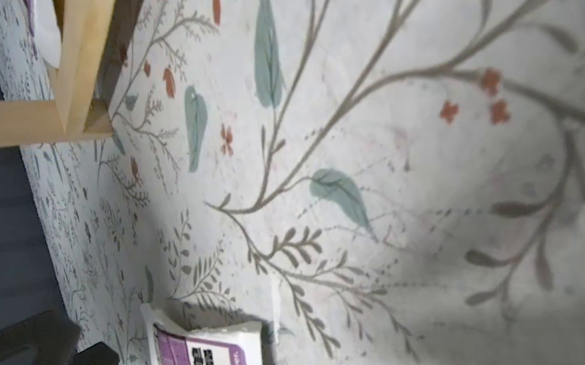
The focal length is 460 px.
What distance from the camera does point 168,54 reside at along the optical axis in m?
0.202

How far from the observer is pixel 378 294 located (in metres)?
0.109

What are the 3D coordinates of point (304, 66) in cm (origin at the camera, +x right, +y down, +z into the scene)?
(0.4, -2.7, 12.5)

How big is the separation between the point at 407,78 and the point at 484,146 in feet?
0.074

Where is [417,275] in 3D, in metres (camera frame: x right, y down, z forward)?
(0.028, 0.019, 0.097)

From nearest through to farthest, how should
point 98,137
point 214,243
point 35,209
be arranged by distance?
point 214,243 < point 98,137 < point 35,209

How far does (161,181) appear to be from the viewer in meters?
0.234

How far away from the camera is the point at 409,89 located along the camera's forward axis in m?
0.094

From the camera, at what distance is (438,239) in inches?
3.59

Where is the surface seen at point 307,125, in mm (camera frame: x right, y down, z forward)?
(5, -13, 126)

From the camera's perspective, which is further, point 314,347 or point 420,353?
point 314,347

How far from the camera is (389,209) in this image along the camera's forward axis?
0.337ft

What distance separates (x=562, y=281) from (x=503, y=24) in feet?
0.135

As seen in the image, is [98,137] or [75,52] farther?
[98,137]

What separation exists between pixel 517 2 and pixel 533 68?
0.034 feet

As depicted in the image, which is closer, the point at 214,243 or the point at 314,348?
the point at 314,348

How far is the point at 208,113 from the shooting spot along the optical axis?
178mm

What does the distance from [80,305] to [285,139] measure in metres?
0.480

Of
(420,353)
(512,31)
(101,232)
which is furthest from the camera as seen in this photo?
(101,232)

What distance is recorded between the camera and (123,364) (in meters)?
0.402

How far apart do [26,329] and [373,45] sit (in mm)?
183

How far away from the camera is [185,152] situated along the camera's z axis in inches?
7.99
